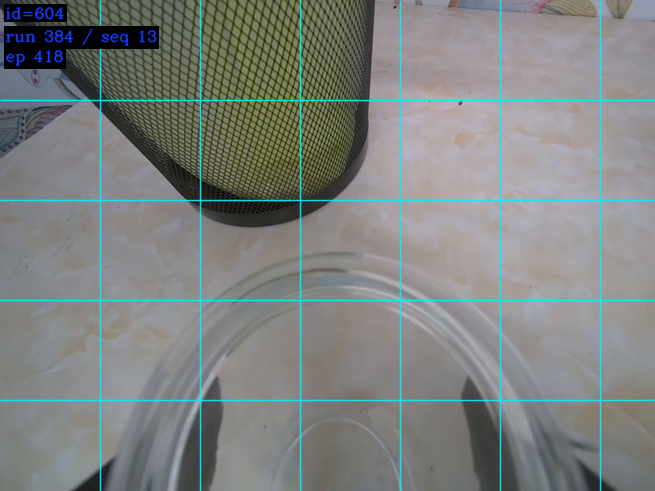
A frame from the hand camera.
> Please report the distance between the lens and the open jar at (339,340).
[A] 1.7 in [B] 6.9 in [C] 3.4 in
B
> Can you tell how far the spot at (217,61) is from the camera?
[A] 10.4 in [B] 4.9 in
B
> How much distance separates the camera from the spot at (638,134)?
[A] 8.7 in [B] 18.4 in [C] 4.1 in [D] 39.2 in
A
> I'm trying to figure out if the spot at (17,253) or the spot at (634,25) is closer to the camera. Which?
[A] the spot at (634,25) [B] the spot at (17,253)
B
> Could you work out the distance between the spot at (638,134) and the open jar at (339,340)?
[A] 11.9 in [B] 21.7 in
A
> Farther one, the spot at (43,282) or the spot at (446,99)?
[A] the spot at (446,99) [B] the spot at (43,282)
A
